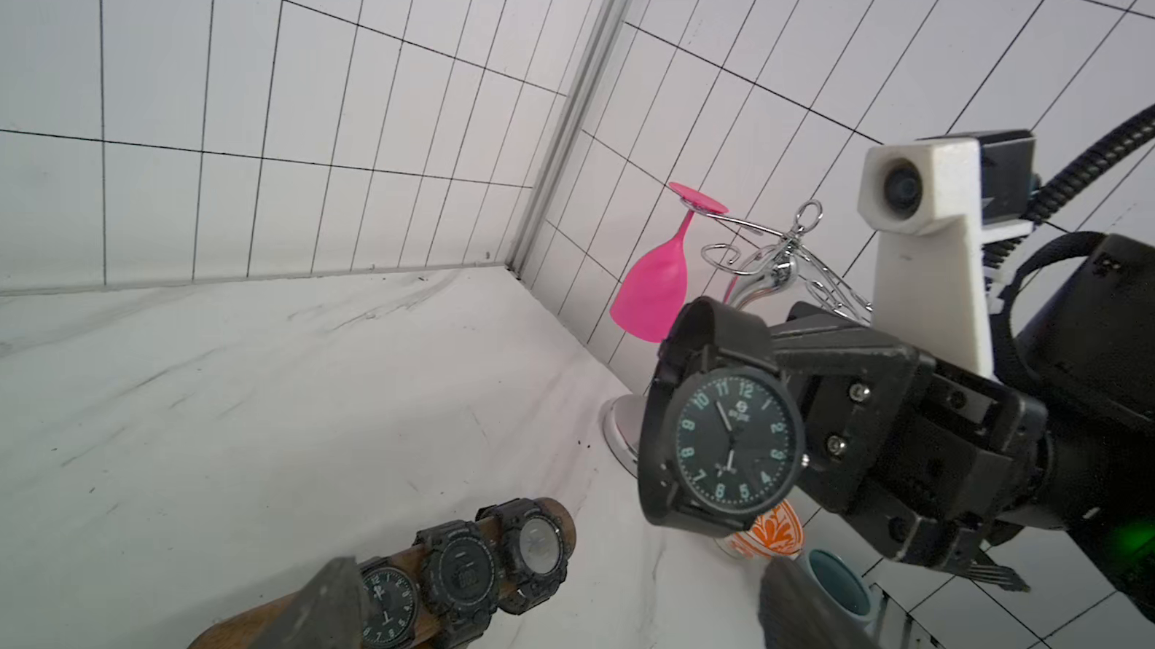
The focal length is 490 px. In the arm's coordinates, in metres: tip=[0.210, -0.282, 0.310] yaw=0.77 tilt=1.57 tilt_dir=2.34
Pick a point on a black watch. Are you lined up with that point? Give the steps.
Black watch: at (723, 419)
Where the gripper would land if lowered straight down: below the image
Error right in the image ≈ 0.044 m
Error up in the image ≈ 0.042 m
Image right, in the arm's axes = (cos(yaw), sin(yaw)) = (cos(0.77), sin(0.77)) = (0.718, 0.696)
Image up, in the arm's axes = (-sin(yaw), cos(yaw)) = (-0.696, 0.718)
Move = error right × image right + error up × image up = 0.044 × (0.718, 0.696) + 0.042 × (-0.696, 0.718) = (0.002, 0.061) m
Goal = tip + move = (0.210, -0.282) + (0.002, 0.061) = (0.212, -0.221) m
Length of the move = √(0.002² + 0.061²) = 0.061 m
Lined up (within 0.02 m)? 0.061 ≥ 0.02, so no
